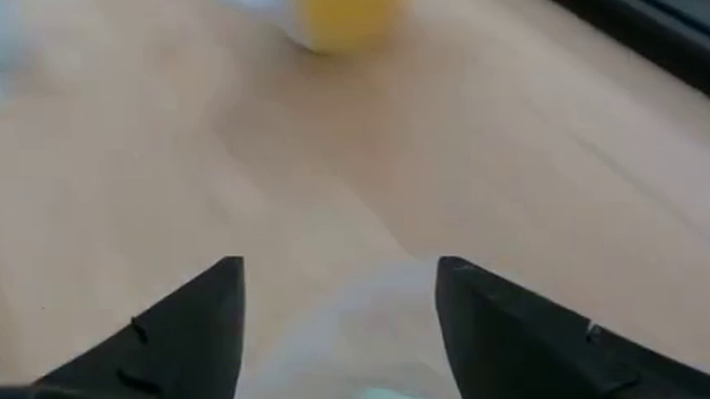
Prompt: Compute the depth of the spot at pixel [167, 336] in camera coordinates. Use cm. A rough figure will do. Return JSON.
Response: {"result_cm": 7}

Prompt: Compute the depth of the spot at pixel [310, 44] in camera coordinates. Use cm. A rough figure will do. Return JSON.
Response: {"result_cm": 27}

Prompt: Compute the depth of the spot at pixel [187, 142] in camera coordinates. Use cm. A rough figure will do. Return JSON.
Response: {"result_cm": 24}

Prompt: Compute the depth of the spot at pixel [501, 110] in camera coordinates. Use cm. A rough figure will do. Return JSON.
Response: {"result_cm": 26}

Prompt: Compute the depth of the spot at pixel [47, 296] in camera coordinates. Use cm. A rough figure will do. Return JSON.
Response: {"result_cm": 19}

Prompt: Compute the depth of the spot at pixel [333, 92] in camera coordinates. Use cm. A rough figure will do. Return JSON.
Response: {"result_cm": 26}

Prompt: How much distance lies between the spot at pixel [501, 110] and the spot at pixel [416, 316], point to point? Use cm. A rough figure will do. Return JSON.
Response: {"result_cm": 11}

Prompt: What distance separates the spot at pixel [416, 316] from the camera? Use cm. A rough figure will do. Return JSON.
Response: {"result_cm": 20}

